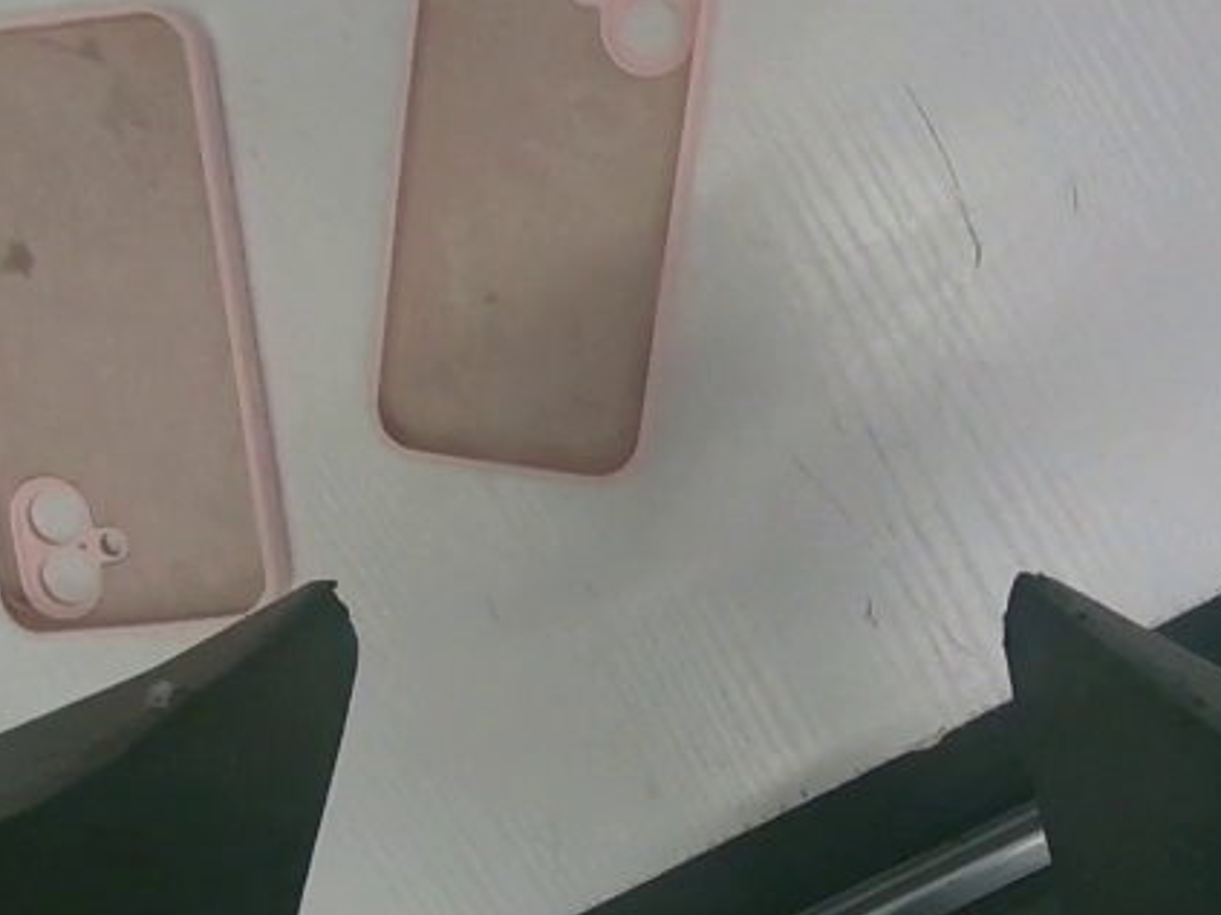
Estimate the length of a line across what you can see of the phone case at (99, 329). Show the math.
Actual size ≈ 16.4 cm
Opposite edges: (48, 21), (148, 621)
Size in the image = √((148 − 48)² + (621 − 21)²) = 608 px
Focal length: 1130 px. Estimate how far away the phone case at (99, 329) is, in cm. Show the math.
Distance from the camera = focal length × actual size ÷ size in the image = 1130 × 16.4 ÷ 608 = 30.5 cm
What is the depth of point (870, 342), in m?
0.29
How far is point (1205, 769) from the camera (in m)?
0.09
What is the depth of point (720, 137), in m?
0.29
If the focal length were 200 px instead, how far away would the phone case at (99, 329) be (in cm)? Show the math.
Distance from the camera = focal length × actual size ÷ size in the image = 200 × 16.4 ÷ 608 = 5.4 cm
